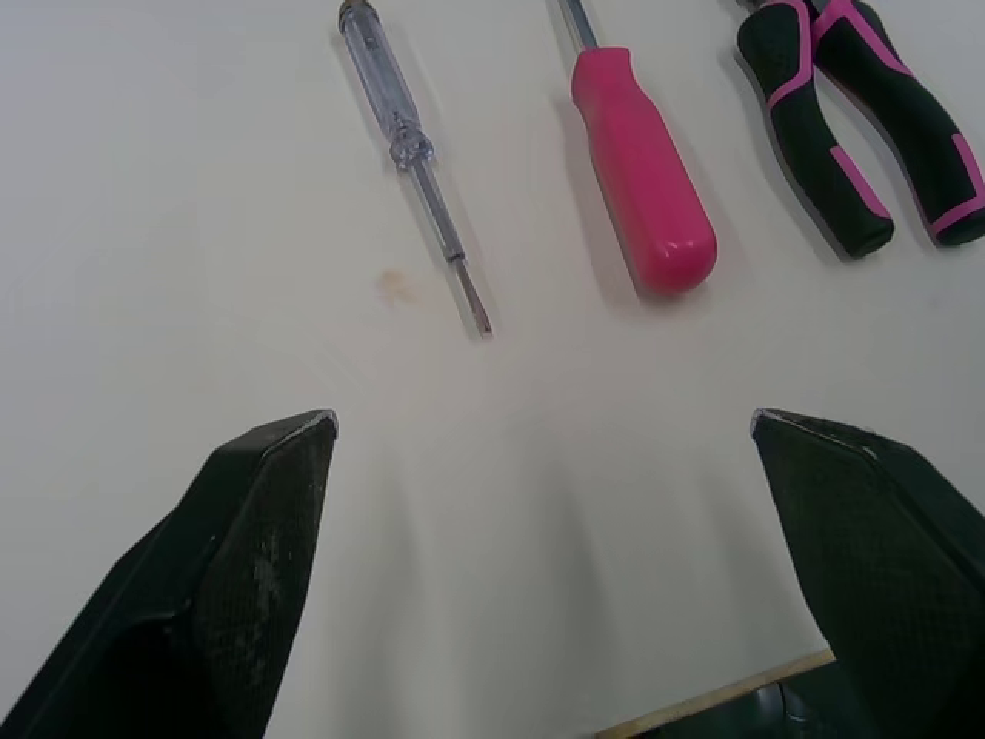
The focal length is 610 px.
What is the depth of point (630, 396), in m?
0.163
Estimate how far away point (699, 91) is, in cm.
20.6
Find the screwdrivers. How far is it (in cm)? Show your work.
Pixel: (634, 168)
Endpoints: (591, 158), (667, 129)
Size in pixels = √((667 − 591)² + (158 − 129)²) = 81 px
Actual size ≈ 2.3 cm
Depth = focal length × actual size / size in pixels = 610 × 2.3 / 81 = 17.3 cm
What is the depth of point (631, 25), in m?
0.218
